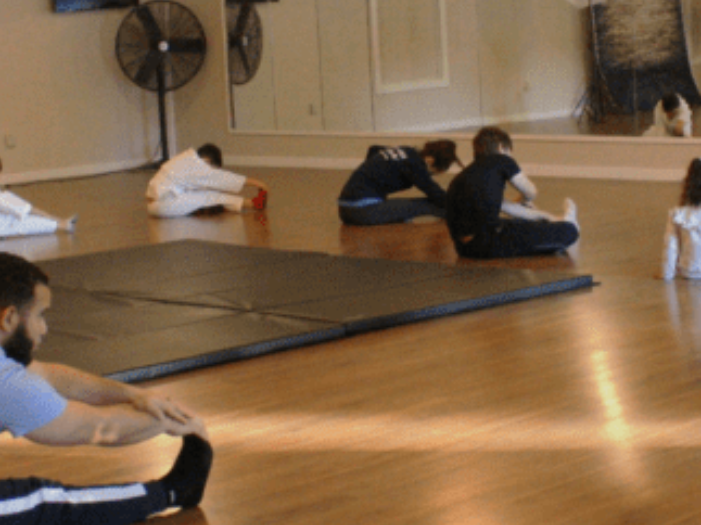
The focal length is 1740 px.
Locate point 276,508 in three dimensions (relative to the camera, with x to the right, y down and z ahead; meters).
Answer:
(-0.20, 0.68, 4.87)

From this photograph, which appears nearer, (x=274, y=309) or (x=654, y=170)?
(x=274, y=309)

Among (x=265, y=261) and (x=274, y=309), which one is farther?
(x=265, y=261)

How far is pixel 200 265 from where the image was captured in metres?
9.41

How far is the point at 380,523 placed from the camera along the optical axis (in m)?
4.67

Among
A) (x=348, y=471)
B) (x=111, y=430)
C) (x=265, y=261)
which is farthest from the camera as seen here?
(x=265, y=261)

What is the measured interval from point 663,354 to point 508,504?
6.81ft

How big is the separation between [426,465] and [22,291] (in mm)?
1535

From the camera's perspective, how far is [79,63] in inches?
652

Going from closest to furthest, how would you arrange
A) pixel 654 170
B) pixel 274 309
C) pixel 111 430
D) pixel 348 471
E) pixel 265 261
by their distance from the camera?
pixel 111 430 → pixel 348 471 → pixel 274 309 → pixel 265 261 → pixel 654 170

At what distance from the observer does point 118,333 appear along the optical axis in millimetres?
7474

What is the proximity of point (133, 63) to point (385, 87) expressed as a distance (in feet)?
8.34

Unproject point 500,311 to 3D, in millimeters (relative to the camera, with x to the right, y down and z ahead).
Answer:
(676, 219, 7808)

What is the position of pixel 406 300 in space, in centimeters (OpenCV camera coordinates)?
(26, 17, 788)

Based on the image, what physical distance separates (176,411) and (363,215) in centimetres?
661

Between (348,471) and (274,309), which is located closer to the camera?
(348,471)

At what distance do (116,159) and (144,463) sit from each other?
11.8 metres

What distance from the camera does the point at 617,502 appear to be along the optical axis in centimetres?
473

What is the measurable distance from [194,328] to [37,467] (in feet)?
6.56

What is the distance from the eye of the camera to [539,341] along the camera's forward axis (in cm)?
704

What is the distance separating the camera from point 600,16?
13842 millimetres

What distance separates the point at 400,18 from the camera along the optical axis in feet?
49.1

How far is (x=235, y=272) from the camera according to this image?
29.7 ft
